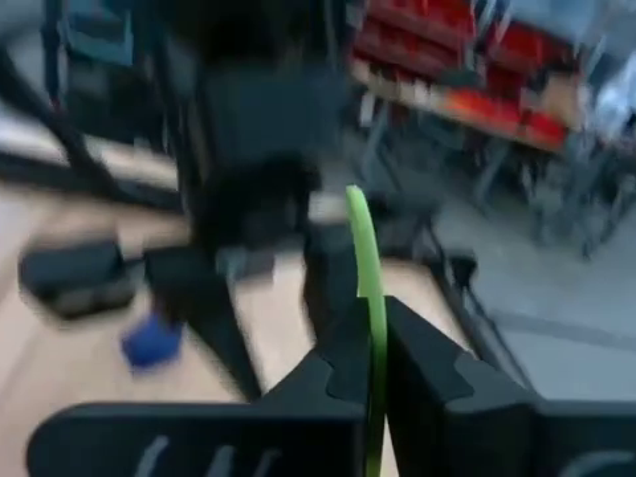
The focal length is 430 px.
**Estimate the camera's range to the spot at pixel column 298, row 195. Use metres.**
Close to 0.18 m.

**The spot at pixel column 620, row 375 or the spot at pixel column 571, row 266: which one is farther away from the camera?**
The spot at pixel column 571, row 266, by depth.

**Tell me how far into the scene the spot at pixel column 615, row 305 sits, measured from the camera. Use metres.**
Around 2.90 m.

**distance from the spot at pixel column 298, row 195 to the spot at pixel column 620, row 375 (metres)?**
approx 2.68 m

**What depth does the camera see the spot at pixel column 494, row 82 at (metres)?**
It's 3.80 m away.

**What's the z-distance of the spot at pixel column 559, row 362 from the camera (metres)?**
Its depth is about 2.13 m.

